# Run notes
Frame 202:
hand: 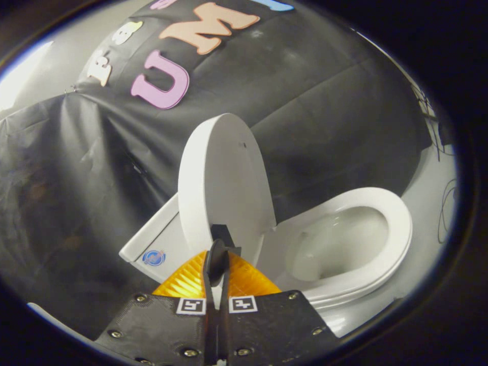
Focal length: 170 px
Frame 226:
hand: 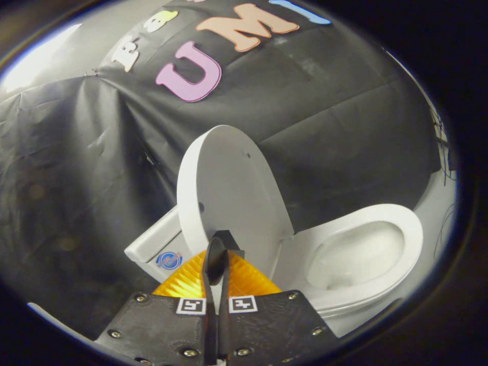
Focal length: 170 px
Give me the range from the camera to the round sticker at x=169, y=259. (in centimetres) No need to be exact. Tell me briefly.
Maybe 29 cm.
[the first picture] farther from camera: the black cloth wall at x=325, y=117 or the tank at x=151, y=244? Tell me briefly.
The farther one is the black cloth wall.
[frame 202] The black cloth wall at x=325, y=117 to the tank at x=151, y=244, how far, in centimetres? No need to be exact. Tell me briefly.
I get 76 cm.
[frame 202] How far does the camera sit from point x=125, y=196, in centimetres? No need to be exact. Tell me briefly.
Around 68 cm.
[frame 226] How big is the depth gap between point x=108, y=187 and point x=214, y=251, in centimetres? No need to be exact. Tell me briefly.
Point x=108, y=187 sits 49 cm further back.
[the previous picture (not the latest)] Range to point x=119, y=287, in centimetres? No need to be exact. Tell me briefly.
51 cm from the camera.
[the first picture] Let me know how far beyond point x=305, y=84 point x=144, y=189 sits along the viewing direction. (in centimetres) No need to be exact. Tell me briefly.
26 cm behind.
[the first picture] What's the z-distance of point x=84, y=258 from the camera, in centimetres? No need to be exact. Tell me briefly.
Its depth is about 46 cm.
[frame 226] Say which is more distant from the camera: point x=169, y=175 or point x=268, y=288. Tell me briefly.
It's point x=169, y=175.
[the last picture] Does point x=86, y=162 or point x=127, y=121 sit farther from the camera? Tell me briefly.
I think point x=127, y=121.
